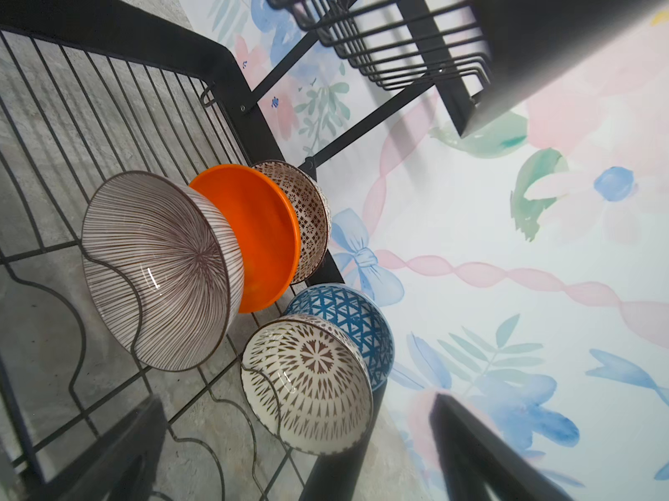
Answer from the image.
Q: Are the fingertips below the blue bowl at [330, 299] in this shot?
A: yes
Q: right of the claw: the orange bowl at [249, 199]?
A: no
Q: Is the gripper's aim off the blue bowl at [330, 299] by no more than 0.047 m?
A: no
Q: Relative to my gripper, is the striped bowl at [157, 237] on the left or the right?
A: left
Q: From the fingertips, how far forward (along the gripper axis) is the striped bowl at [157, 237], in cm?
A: around 12.5 cm
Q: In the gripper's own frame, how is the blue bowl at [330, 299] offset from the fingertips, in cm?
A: right by 3.5 cm / down by 8.5 cm / forward by 17.4 cm
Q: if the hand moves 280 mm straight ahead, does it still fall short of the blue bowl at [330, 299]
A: no
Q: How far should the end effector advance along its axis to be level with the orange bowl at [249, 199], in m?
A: around 0.163 m
